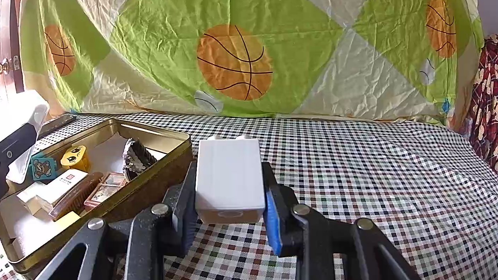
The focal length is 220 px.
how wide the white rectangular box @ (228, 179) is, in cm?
About 3.1 centimeters
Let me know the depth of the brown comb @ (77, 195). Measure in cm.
About 19.5 centimeters
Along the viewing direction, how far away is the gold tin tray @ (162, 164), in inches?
About 9.5 inches
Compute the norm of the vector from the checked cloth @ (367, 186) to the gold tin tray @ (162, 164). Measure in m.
About 0.269 meters
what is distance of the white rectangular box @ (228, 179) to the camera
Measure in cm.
About 9.6 centimeters
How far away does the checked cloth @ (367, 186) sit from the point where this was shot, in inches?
About 9.4 inches
